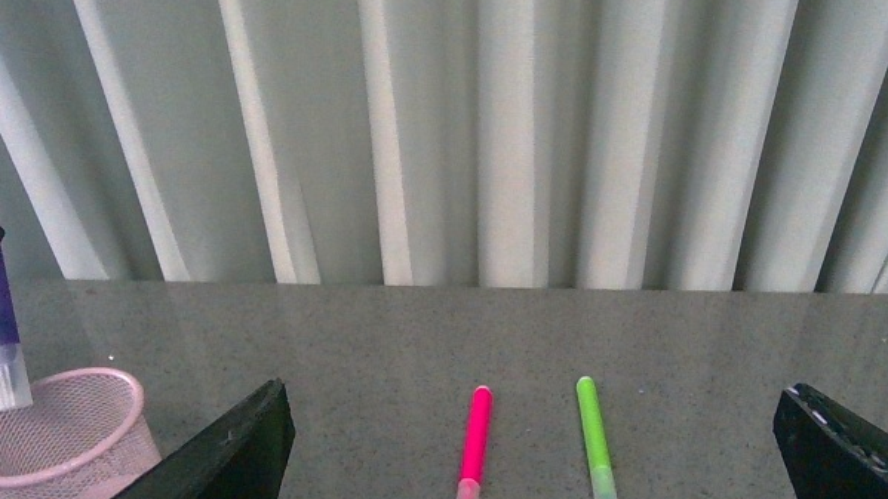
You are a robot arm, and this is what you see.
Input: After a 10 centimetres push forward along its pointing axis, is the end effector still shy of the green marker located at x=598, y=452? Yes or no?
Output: Yes.
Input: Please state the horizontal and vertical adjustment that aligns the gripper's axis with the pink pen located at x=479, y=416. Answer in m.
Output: 0.006 metres left; 0.258 metres down.
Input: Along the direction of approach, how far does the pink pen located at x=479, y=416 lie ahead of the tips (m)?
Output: 0.261 metres.
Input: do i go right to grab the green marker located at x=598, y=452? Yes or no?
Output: Yes.
